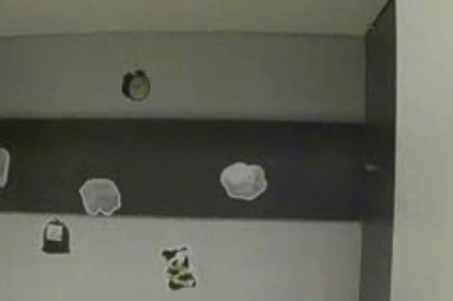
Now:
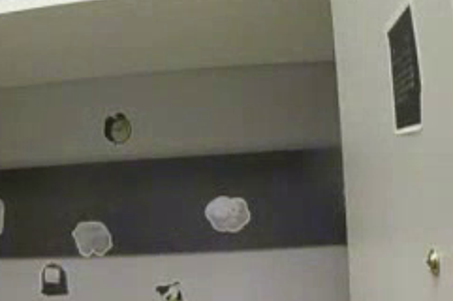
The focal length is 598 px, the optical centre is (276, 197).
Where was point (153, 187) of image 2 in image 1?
[167, 148]
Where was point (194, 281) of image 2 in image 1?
[202, 247]
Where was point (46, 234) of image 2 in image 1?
[51, 189]
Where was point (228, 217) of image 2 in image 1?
[243, 184]
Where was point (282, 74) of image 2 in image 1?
[310, 44]
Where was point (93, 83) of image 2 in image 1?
[113, 38]
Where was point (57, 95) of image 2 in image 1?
[76, 48]
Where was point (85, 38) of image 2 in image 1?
out of view
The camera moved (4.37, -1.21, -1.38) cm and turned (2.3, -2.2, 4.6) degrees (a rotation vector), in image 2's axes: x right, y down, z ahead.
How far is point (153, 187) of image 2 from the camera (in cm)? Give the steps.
In image 1: (167, 148)
Lens distortion: too large to triangulate
Estimated depth ≈ 69.4 cm
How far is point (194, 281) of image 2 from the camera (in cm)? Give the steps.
In image 1: (202, 247)
Lens distortion: too large to triangulate
Estimated depth ≈ 68.9 cm
